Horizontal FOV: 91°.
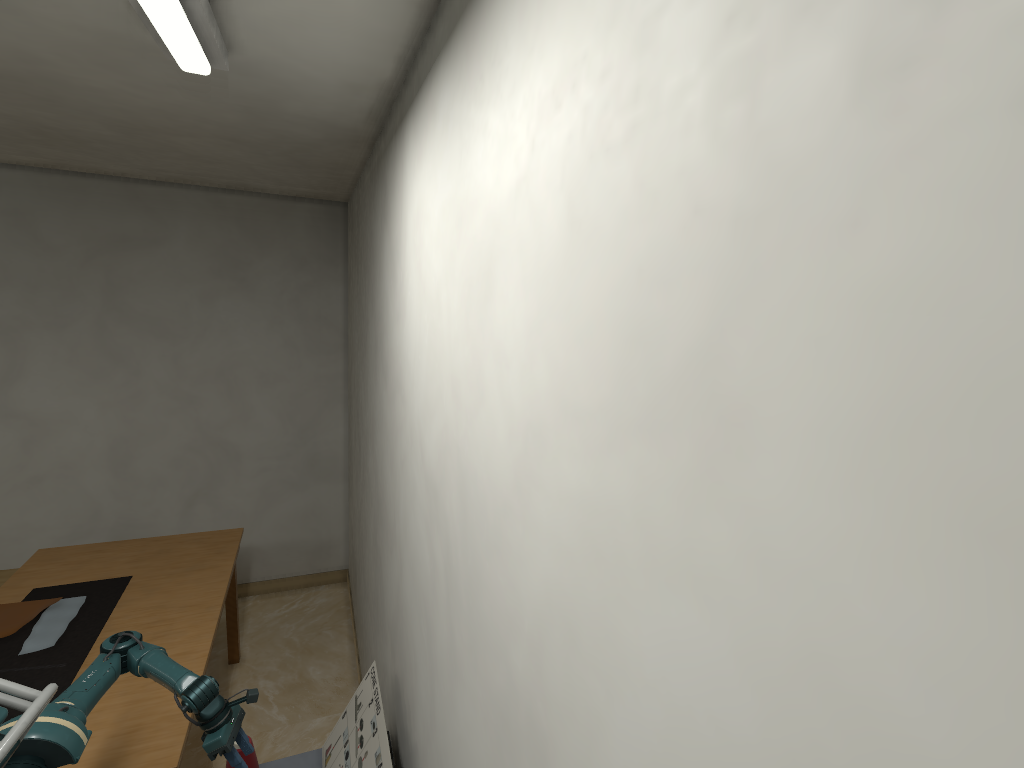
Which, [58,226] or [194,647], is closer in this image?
[194,647]

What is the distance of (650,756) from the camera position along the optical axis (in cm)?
35.2

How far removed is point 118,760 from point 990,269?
2.150m

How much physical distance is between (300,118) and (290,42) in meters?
0.558

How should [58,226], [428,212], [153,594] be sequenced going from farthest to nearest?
[58,226], [153,594], [428,212]

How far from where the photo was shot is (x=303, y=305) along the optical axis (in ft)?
10.723

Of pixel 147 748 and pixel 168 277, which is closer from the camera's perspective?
pixel 147 748

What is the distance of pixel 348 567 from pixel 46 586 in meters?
1.793

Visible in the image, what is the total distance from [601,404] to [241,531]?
296.3 centimetres

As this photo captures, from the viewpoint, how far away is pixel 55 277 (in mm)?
2784

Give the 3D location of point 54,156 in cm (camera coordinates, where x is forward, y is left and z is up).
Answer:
(238.0, 217.4, 108.1)

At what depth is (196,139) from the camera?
191.7cm

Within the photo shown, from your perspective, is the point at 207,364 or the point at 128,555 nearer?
the point at 128,555

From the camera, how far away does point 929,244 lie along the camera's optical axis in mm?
189

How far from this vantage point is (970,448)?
17.8 cm

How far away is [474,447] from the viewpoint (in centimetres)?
73.2

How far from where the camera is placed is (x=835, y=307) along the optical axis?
0.731 ft

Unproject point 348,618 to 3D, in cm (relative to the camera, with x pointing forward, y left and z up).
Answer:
(332.7, 108.6, -155.8)

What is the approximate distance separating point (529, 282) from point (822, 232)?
336 millimetres

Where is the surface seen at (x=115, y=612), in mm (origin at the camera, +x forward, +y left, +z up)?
(2072, 1641, -946)

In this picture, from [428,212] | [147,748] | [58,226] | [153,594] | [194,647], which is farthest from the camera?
[58,226]

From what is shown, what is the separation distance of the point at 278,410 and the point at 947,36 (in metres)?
3.603

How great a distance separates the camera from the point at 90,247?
281.4cm
